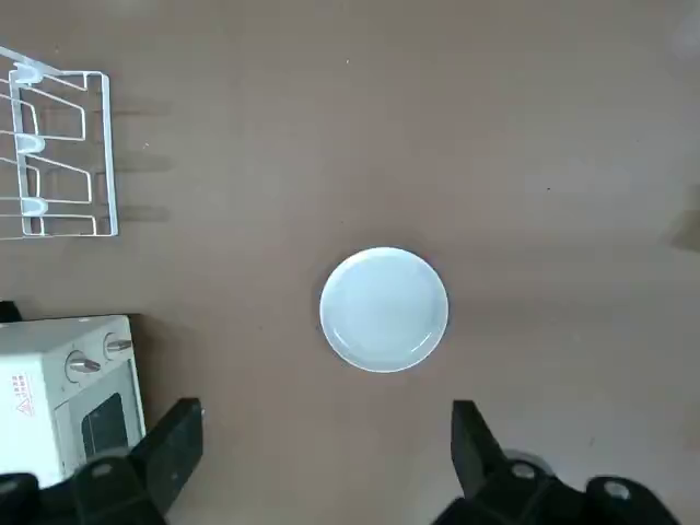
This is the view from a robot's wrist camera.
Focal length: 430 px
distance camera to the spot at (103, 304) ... 63.8 cm.
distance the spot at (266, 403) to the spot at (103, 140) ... 45.4 cm.
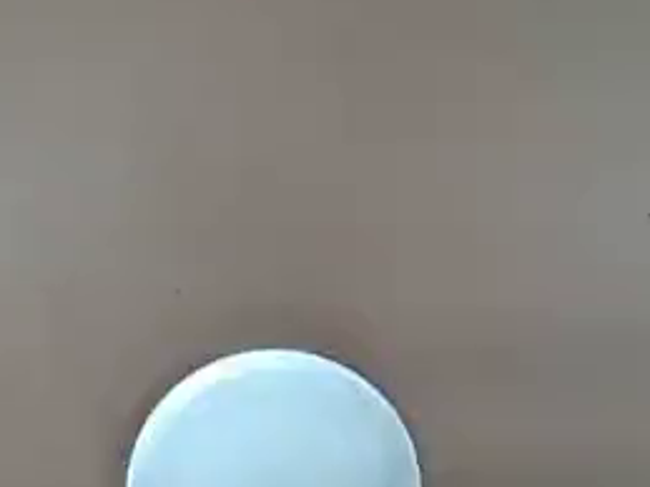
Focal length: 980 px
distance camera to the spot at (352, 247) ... 62.2 cm.
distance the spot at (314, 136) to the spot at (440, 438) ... 20.5 cm.
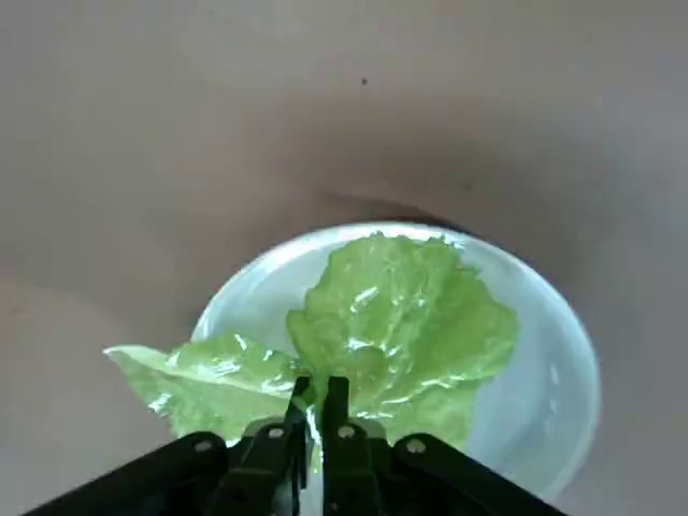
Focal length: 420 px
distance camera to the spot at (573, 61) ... 14.5 cm.
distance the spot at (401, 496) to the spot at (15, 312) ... 21.1 cm.
